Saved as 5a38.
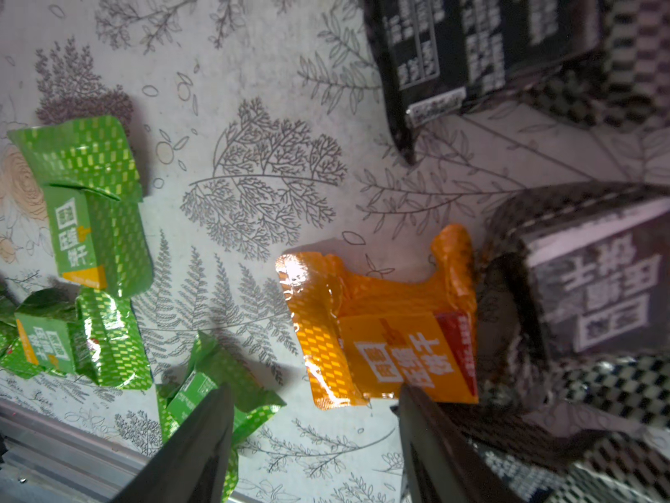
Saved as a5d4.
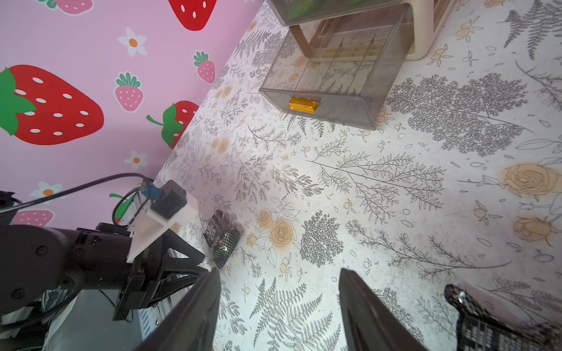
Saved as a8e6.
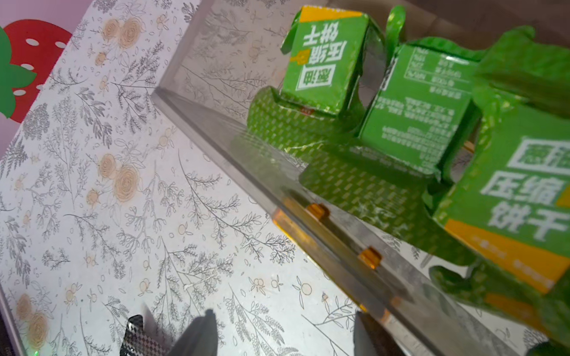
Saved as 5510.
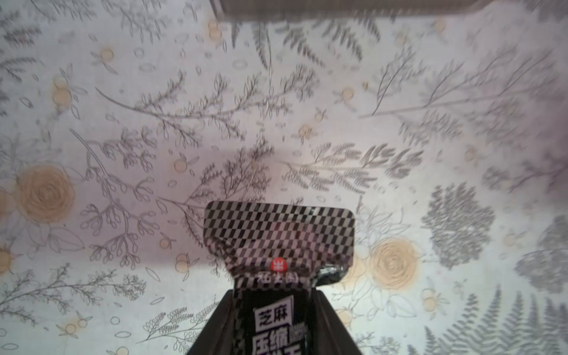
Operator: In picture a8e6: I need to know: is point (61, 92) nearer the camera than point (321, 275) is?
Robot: No
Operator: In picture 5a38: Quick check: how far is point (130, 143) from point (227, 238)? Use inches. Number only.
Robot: 2.3
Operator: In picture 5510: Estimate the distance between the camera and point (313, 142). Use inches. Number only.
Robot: 5.6
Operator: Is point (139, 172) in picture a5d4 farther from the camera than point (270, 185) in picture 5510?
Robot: Yes
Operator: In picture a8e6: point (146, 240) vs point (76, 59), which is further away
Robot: point (76, 59)
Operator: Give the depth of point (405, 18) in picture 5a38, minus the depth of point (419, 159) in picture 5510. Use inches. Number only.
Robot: -3.0
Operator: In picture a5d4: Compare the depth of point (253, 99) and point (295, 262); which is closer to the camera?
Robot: point (295, 262)
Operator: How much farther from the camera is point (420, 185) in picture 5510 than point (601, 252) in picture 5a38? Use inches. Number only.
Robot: 2.9
